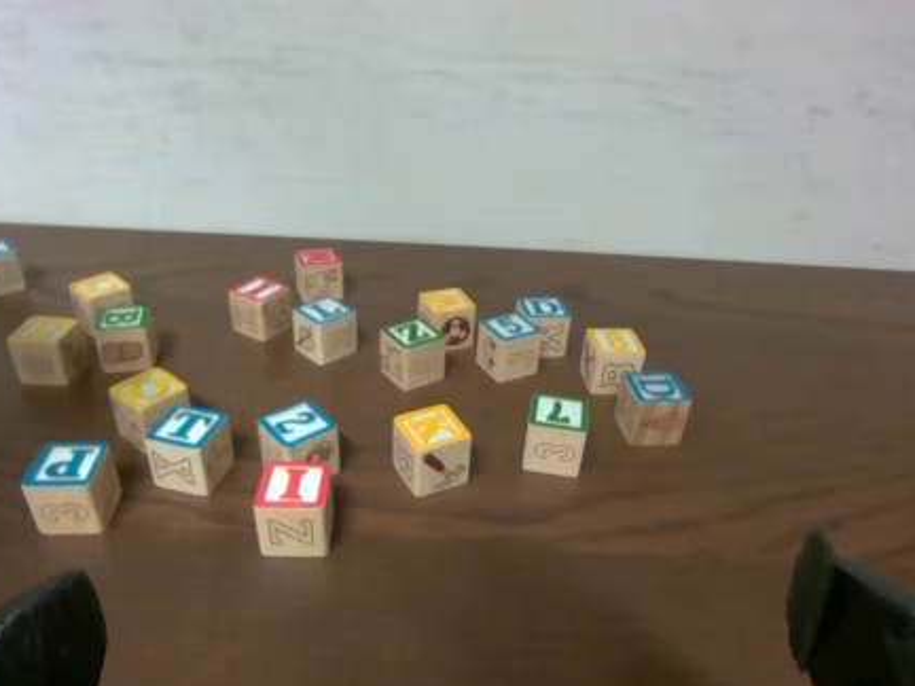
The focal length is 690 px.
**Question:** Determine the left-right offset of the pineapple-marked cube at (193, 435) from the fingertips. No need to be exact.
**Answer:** Left by 12 centimeters

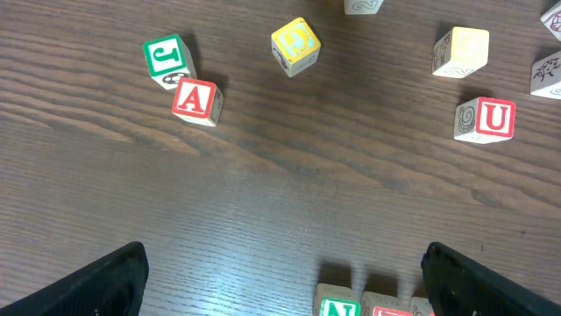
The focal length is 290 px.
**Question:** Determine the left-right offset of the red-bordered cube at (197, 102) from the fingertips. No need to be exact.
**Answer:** Left by 7 centimeters

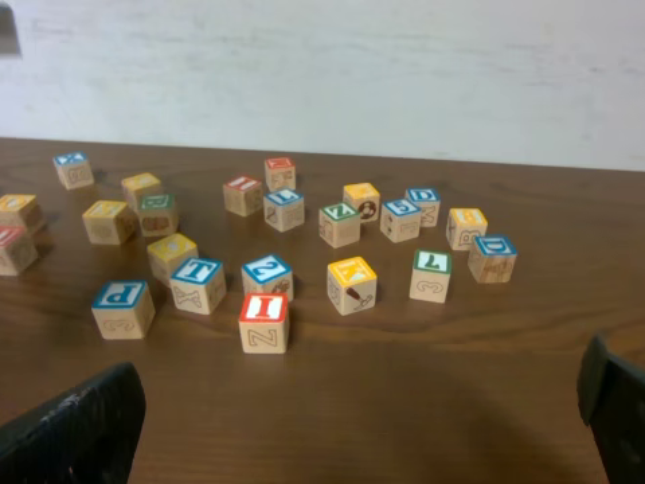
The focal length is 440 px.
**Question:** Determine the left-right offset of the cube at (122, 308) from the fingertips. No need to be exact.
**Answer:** Left by 16 centimeters

